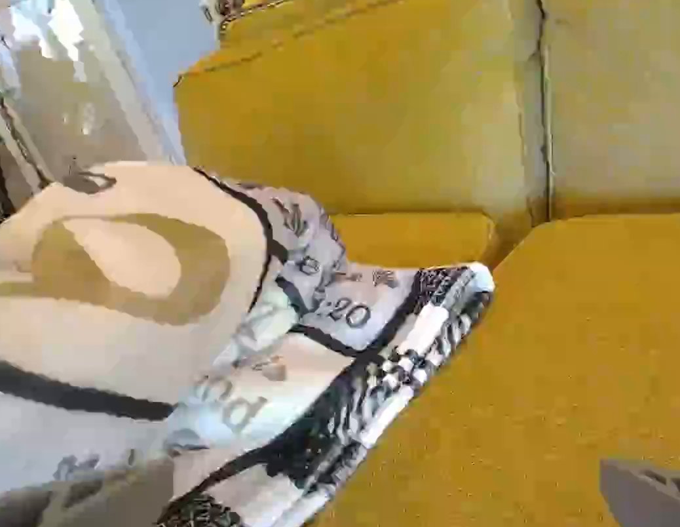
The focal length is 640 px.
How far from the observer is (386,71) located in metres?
0.820

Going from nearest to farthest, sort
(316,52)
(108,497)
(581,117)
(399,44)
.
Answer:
(108,497)
(581,117)
(399,44)
(316,52)

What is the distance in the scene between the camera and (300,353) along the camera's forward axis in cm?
46.0

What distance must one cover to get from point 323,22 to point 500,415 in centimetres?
68.3

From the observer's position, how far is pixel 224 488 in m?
0.372

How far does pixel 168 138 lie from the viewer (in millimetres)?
3821

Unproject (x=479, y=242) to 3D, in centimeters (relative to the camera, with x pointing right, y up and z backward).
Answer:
(14.7, 2.4, -67.1)

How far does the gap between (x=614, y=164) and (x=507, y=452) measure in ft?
1.416

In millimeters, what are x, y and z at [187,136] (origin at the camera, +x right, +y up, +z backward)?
(-263, 219, -1104)

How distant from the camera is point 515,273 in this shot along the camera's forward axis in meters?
0.554

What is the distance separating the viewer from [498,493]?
1.136 feet

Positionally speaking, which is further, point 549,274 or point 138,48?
point 138,48

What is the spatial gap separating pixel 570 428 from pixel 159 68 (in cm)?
365.5

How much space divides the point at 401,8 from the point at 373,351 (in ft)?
1.702

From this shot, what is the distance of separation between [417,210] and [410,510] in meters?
0.513

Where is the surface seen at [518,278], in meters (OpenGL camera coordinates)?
(0.154, -0.012, -0.543)

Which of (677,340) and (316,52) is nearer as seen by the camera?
(677,340)

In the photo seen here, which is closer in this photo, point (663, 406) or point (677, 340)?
point (663, 406)

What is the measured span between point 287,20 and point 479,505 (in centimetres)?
99.7

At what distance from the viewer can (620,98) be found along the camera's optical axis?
0.660 meters

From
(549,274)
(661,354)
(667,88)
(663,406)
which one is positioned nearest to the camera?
(663,406)

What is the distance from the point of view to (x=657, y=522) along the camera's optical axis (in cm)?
8.2

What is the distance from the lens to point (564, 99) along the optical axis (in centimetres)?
72.1
